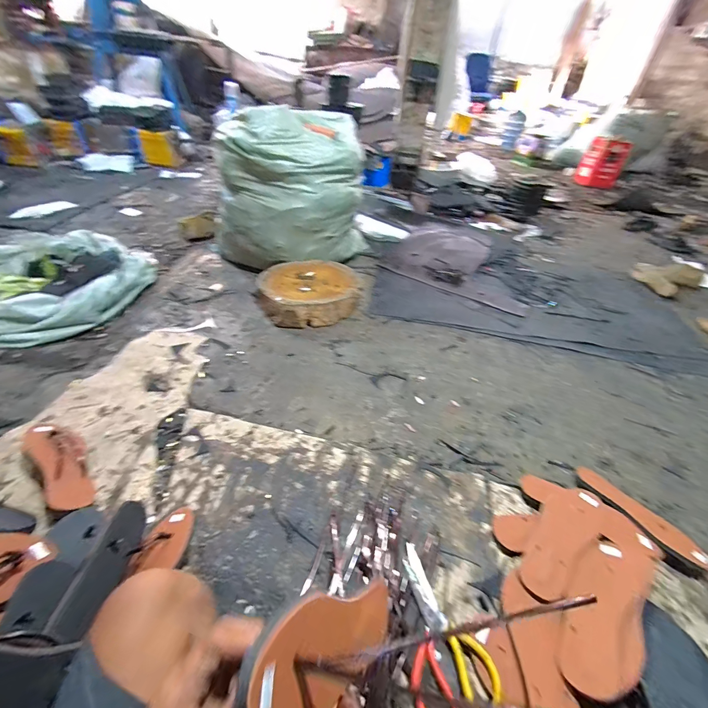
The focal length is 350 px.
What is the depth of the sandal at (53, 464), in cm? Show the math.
Edges: (46, 425), (73, 511)
Actual size ≈ 17.9 cm
Size in pixels = sqrt((73 - 46)^2 + (511 - 425)^2) = 90 px
Depth = focal length * actual size / size in pixels = 350 * 17.9 / 90 = 69.6 cm
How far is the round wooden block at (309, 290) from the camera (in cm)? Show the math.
Edges: (256, 294), (361, 294)
Actual size ≈ 39.0 cm
Size in pixels = 361 - 256 = 105 px
Depth = focal length * actual size / size in pixels = 350 * 39.0 / 105 = 130.0 cm
